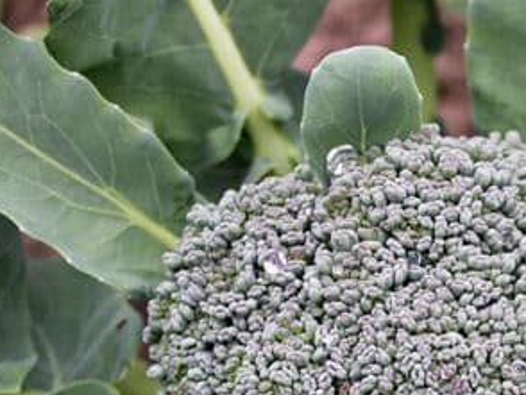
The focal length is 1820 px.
### Order the small leaf near head seen at [358, 102] and the spot at pixel [50, 299] by distance to the camera: which is closest?
The small leaf near head seen at [358, 102] is nearer the lens.

### depth from camera for the spot at pixel [195, 158]
It's 18.4 inches away.

### Is the spot at pixel [498, 281] at less than 9 inches from the camera? Write 1 for yes and 0 for no.
0

### Find the distance between the spot at pixel [441, 390] and the camera.
Around 15.6 inches.

### Estimate, in the real 3D scene, the distance from the spot at pixel [195, 158] to the small leaf near head seen at [358, 102].
approx 3.1 inches

